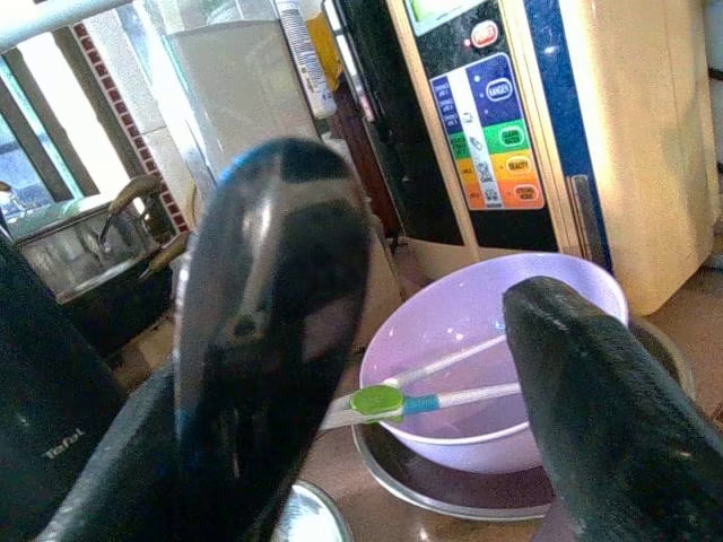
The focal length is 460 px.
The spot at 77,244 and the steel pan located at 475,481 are 0.485 m apart.
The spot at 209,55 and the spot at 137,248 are 0.315 m apart.
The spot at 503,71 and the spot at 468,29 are 0.035 m apart.
